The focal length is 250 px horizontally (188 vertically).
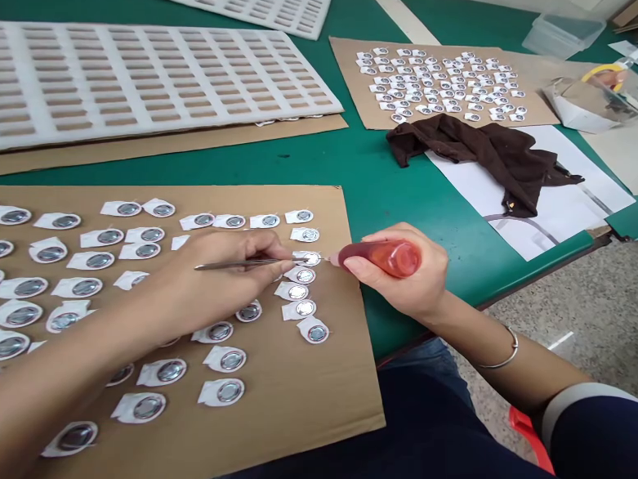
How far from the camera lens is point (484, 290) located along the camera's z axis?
11.44 inches

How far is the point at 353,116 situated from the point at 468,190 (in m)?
0.243

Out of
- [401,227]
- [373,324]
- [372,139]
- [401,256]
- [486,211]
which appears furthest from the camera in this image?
[372,139]

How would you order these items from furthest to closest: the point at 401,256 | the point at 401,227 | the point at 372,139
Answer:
the point at 372,139, the point at 401,227, the point at 401,256

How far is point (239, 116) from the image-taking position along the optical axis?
34.8 centimetres

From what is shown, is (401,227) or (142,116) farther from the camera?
(142,116)

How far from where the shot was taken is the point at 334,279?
10.99 inches

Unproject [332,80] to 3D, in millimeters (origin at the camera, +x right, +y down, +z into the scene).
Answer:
(19, -366, 408)

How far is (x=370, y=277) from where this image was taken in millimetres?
197

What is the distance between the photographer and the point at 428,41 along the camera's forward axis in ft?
1.506

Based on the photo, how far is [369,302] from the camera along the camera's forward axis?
27.1 cm

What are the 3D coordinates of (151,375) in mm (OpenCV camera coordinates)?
(-122, 135, 249)

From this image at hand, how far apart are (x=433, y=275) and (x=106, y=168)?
15.02 inches

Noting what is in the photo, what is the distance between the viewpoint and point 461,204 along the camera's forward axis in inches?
13.07

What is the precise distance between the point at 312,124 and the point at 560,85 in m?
0.607

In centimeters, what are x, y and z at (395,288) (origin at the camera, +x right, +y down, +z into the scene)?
(6.1, 5.2, 20.1)

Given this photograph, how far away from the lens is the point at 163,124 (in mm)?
338

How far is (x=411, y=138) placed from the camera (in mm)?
353

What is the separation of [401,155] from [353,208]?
140 millimetres

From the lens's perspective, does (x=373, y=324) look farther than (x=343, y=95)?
No

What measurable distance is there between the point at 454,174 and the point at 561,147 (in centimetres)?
26.7

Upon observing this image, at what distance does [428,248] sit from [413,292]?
0.049 m
